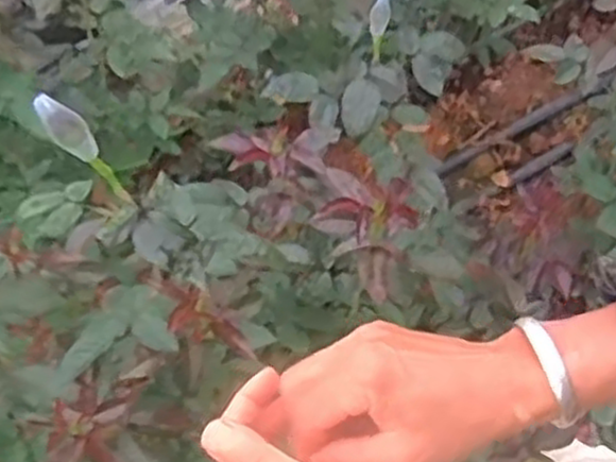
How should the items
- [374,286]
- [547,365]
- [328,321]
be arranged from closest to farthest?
[547,365]
[374,286]
[328,321]

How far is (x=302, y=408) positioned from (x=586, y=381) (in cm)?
13.1

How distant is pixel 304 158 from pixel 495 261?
0.316 m

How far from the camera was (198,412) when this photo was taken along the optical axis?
66.8cm

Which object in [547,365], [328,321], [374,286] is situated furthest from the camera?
[328,321]

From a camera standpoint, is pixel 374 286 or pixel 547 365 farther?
pixel 374 286

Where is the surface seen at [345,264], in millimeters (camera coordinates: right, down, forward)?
(33, 31, 677)

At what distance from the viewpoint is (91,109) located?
91.4cm

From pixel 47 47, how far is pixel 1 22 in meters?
0.049

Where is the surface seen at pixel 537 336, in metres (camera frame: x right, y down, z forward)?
(0.107, 0.049, 0.358)

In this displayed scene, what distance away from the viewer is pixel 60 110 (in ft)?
1.373

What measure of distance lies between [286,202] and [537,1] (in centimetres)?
89.6

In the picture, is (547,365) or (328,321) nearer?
(547,365)

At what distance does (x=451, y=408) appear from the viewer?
0.344 m

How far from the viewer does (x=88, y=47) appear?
93.5 cm

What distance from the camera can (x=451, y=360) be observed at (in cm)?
35.6

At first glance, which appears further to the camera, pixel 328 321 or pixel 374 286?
pixel 328 321

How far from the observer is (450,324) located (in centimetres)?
86.6

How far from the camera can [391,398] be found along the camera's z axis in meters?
0.344

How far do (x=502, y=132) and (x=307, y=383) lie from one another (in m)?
0.956

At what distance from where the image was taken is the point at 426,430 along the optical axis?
34.6 centimetres

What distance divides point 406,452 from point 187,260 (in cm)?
18.4

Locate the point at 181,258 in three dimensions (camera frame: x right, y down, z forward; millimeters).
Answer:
(-72, 18, 467)
